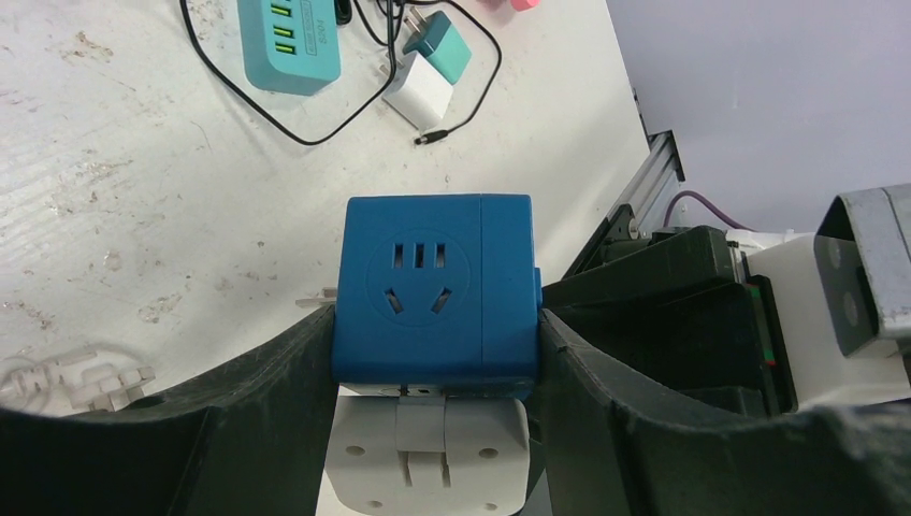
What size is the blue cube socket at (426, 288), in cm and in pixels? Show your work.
Real size ~ 5.9 cm
Endpoints: (339, 285), (540, 293)
Size in the image = sqrt((540 - 339)**2 + (293 - 285)**2) = 201 px
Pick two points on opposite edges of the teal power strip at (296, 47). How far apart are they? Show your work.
Real size ~ 5.6 cm
Endpoints: (243, 47), (338, 47)
Size in the image = 338 - 243 = 95 px
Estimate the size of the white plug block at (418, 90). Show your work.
Real size ~ 4.7 cm
Endpoints: (396, 72), (444, 113)
Size in the image = sqrt((444 - 396)**2 + (113 - 72)**2) = 63 px
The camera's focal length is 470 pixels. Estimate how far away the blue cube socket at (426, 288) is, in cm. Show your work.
Depth = focal length * real size / size in the image = 470 * 5.9 / 201 = 13.8 cm
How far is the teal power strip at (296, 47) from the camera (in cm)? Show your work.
Depth = focal length * real size / size in the image = 470 * 5.6 / 95 = 27.7 cm
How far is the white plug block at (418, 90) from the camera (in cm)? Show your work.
Depth = focal length * real size / size in the image = 470 * 4.7 / 63 = 35.1 cm
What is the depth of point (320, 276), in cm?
31.6
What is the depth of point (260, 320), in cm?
28.7
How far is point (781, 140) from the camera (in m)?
0.67
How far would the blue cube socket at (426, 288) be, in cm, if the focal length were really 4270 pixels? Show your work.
Depth = focal length * real size / size in the image = 4270 * 5.9 / 201 = 125.3 cm
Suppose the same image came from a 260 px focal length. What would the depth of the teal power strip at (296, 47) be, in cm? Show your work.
Depth = focal length * real size / size in the image = 260 * 5.6 / 95 = 15.3 cm
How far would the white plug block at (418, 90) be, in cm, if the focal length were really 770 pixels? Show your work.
Depth = focal length * real size / size in the image = 770 * 4.7 / 63 = 57.4 cm
